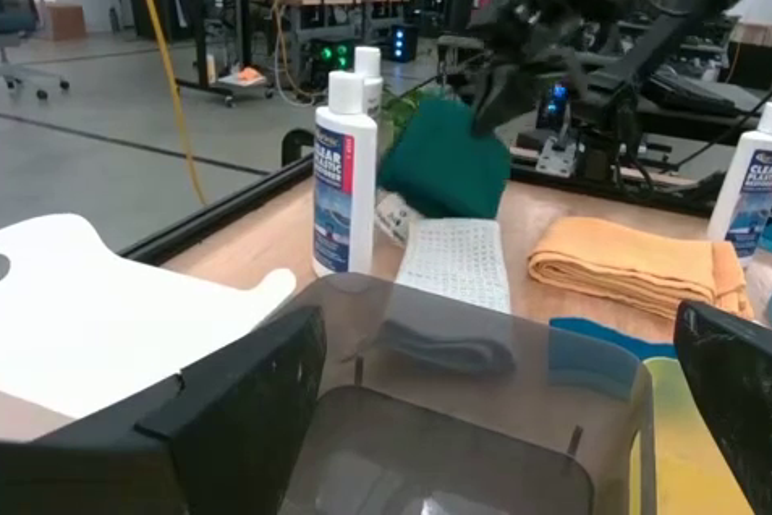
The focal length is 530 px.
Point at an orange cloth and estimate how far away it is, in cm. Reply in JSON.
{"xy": [598, 258], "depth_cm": 49.9}
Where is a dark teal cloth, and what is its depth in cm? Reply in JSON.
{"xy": [447, 165], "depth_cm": 54.6}
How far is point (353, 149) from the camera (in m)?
0.400
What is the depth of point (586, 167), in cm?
75.6
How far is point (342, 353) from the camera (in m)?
0.338
